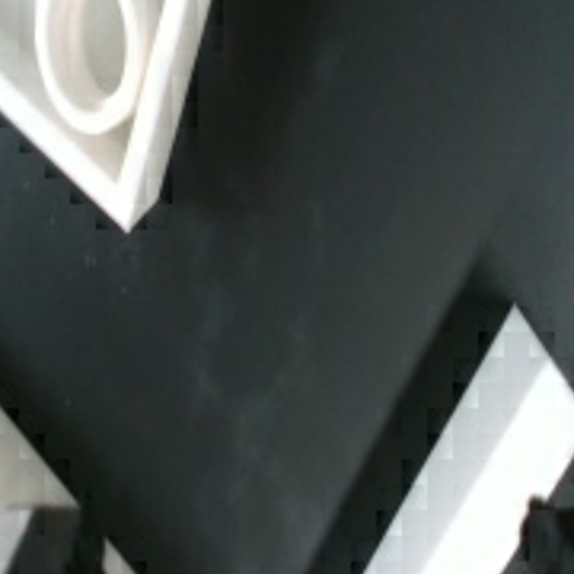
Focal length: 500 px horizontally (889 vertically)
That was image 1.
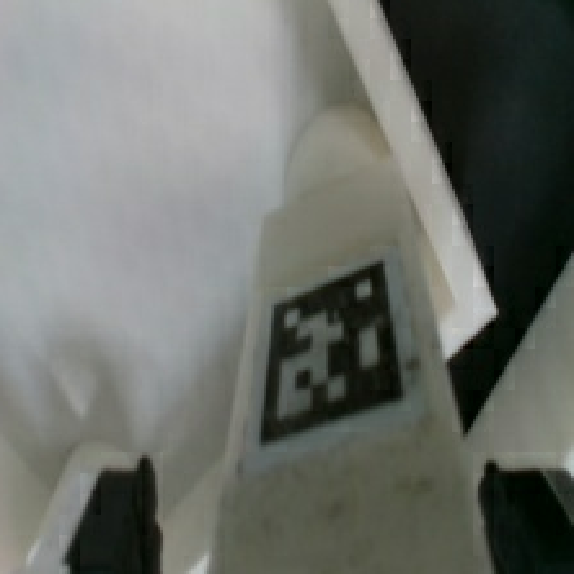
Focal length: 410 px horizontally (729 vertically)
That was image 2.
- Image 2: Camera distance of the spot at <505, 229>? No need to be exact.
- 5 inches.
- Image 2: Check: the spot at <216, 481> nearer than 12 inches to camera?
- Yes.
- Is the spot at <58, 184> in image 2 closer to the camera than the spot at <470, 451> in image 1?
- Yes.
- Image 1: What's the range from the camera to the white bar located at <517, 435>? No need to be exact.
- 7 inches.
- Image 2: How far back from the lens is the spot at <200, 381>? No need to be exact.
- 6 inches.
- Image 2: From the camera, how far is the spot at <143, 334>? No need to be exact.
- 6 inches.
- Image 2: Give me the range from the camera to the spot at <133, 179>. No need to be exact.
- 5 inches.
